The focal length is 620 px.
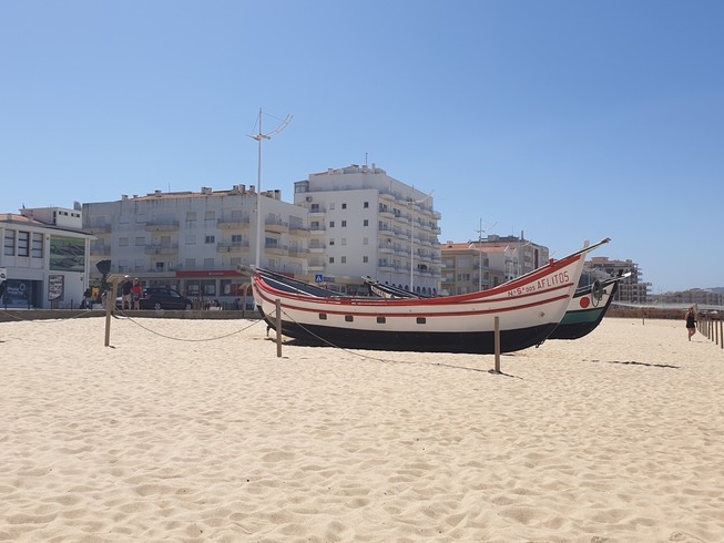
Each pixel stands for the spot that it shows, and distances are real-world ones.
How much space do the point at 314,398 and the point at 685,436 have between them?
17.0 ft

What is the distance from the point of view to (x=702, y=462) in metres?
6.48

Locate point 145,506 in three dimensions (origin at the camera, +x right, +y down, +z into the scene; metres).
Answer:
(-1.62, 1.78, 4.73)

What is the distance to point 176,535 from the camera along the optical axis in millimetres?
4210

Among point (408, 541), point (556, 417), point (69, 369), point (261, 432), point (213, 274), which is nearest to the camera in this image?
point (408, 541)

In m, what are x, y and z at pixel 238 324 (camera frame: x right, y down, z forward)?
(-6.19, 2.66, 31.51)

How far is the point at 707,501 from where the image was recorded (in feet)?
17.0

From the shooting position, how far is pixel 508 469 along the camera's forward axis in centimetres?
603

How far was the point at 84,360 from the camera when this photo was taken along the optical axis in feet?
45.3

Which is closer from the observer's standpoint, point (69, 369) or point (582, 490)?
point (582, 490)

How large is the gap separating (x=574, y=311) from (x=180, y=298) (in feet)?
85.4

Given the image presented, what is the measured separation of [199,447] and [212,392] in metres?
3.39

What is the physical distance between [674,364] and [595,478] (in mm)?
13937

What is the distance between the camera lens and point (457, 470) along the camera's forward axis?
597cm

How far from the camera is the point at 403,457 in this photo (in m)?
6.36

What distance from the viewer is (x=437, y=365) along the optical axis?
49.2ft

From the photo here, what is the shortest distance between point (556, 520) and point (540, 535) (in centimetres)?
38

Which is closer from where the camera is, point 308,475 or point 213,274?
point 308,475

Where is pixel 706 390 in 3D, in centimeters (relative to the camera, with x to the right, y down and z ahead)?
(681, 236, 1196)

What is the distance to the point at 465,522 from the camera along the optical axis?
4.59 m

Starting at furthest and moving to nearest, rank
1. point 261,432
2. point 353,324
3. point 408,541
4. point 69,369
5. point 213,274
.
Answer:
point 213,274, point 353,324, point 69,369, point 261,432, point 408,541

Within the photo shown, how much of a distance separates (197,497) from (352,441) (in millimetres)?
2287
